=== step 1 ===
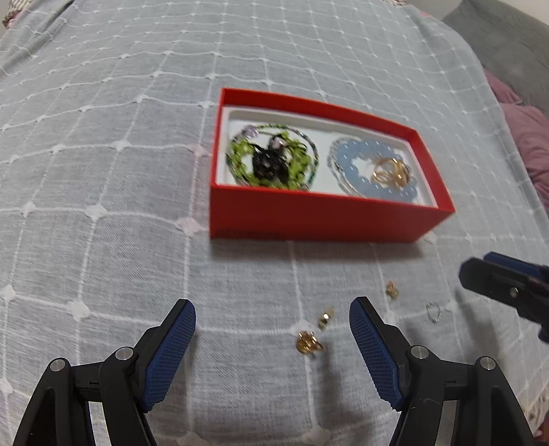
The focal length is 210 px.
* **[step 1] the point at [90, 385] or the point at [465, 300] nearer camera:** the point at [90, 385]
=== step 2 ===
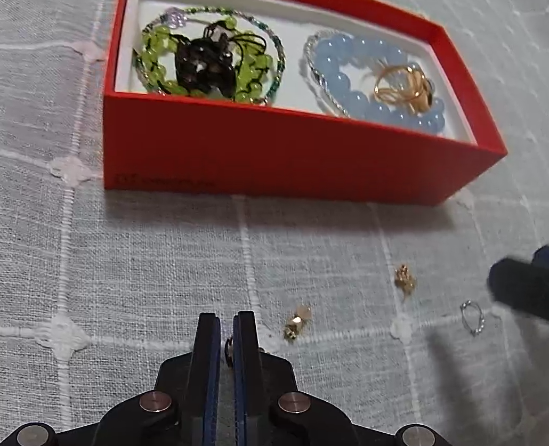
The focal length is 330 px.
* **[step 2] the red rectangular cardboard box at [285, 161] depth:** 14.9 centimeters
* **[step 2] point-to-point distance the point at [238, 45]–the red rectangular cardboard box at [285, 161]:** 5.3 centimeters
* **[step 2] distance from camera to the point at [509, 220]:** 23.3 centimeters
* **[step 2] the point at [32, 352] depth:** 10.8 centimeters
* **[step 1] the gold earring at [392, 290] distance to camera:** 17.8 centimeters
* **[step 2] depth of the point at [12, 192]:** 12.8 centimeters
